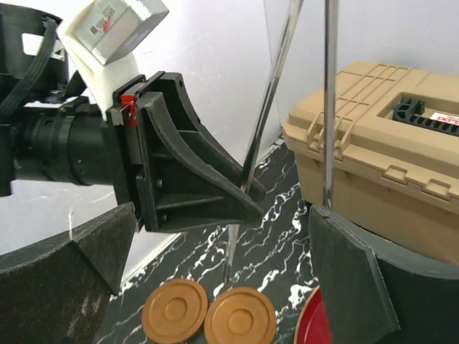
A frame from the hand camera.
### To centre the tan plastic case at <437, 189> in a zoomed-in view, which direction should the image itself be dragged, left or right?
left

### If a spotlight crossed the photo starting at the left edge, would it light the tan plastic case at <437, 189> after or before lighting the centre?
after

